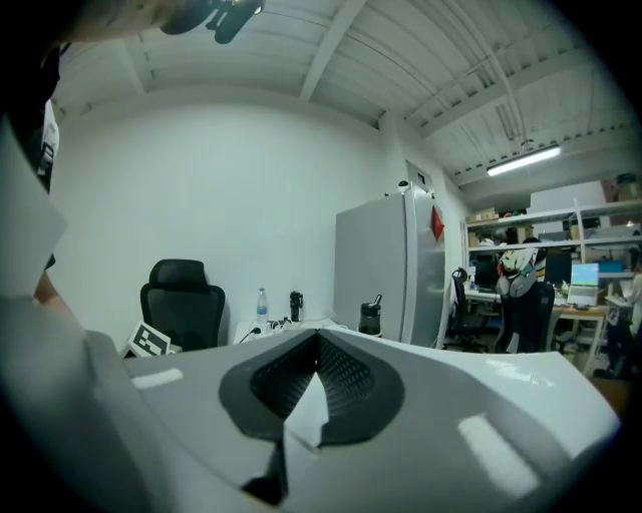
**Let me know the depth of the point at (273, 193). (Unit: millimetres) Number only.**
977

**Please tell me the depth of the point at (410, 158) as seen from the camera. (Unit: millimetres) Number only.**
1243

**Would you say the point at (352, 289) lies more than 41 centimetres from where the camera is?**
Yep.

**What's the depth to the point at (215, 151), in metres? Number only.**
0.821

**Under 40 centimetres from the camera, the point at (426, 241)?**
Nope.

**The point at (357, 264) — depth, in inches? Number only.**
33.1

